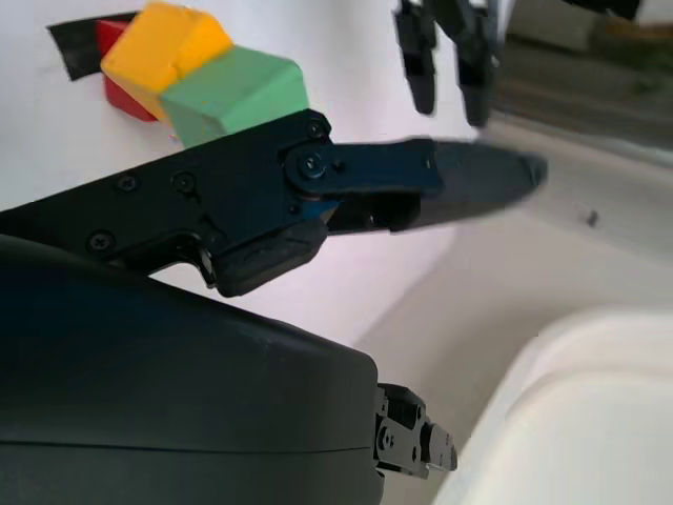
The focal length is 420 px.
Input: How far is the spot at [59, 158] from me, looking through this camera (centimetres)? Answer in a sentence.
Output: The spot at [59, 158] sits 25.0 centimetres from the camera.
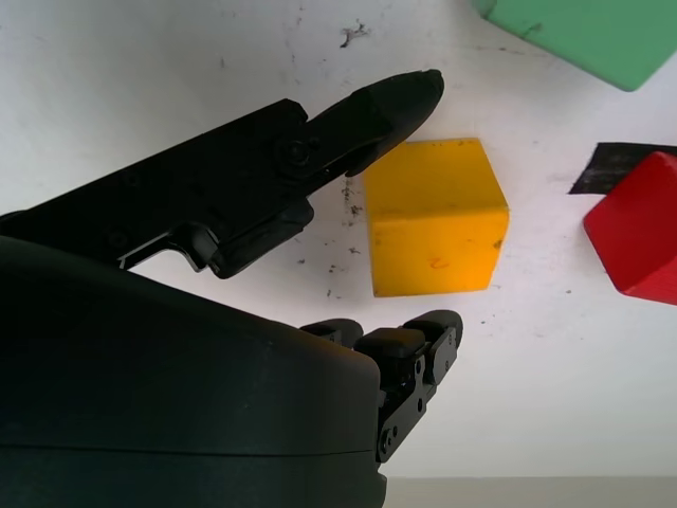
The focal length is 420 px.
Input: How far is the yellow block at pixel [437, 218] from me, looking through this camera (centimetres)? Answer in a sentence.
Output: The yellow block at pixel [437, 218] sits 14.8 centimetres from the camera.
